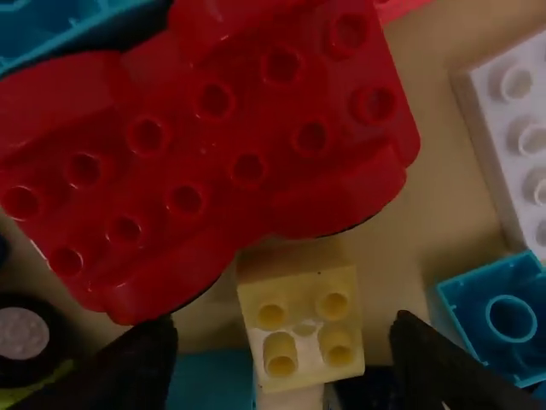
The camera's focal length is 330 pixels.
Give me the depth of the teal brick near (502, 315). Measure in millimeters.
104 millimeters
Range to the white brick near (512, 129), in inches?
3.7 inches
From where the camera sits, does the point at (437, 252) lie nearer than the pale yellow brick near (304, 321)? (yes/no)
no
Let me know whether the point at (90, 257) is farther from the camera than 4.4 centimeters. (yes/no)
yes
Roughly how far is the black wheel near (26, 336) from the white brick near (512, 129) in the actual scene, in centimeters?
15.1 centimeters
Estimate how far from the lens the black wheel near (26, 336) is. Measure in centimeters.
9.5 centimeters
